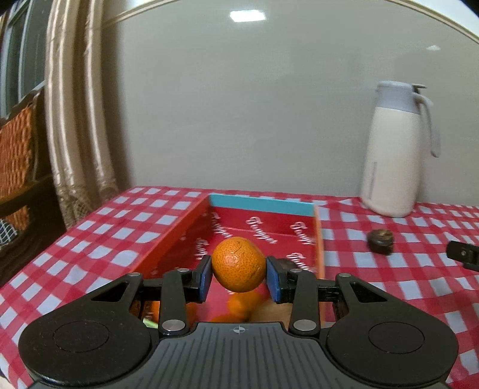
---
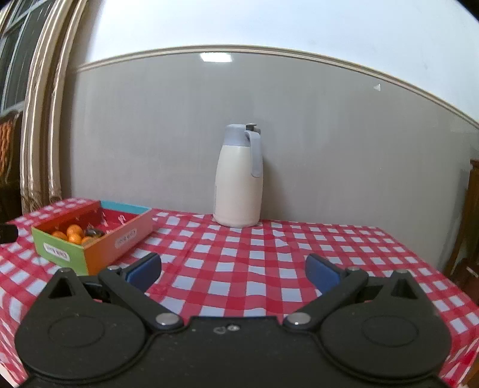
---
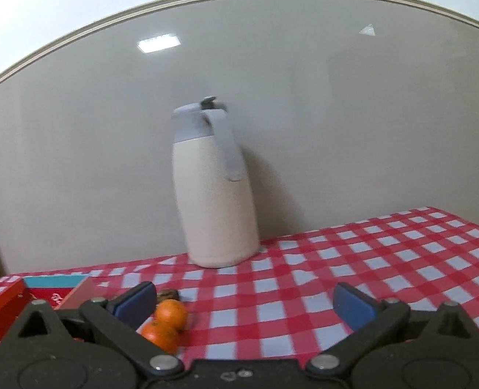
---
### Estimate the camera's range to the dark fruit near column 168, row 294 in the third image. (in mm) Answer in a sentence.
I'd estimate 321mm.

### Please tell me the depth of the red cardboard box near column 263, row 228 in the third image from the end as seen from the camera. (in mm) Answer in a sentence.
It's about 345mm away.

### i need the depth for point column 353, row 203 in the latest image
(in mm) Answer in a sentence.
It's roughly 563mm from the lens.

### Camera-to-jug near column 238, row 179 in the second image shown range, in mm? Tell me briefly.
Roughly 547mm.

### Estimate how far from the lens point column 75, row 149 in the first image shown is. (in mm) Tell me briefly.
Depth: 475mm.

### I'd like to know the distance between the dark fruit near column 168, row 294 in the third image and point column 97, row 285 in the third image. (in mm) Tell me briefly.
Around 195mm, point to point.

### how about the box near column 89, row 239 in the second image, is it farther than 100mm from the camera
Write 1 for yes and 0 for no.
1

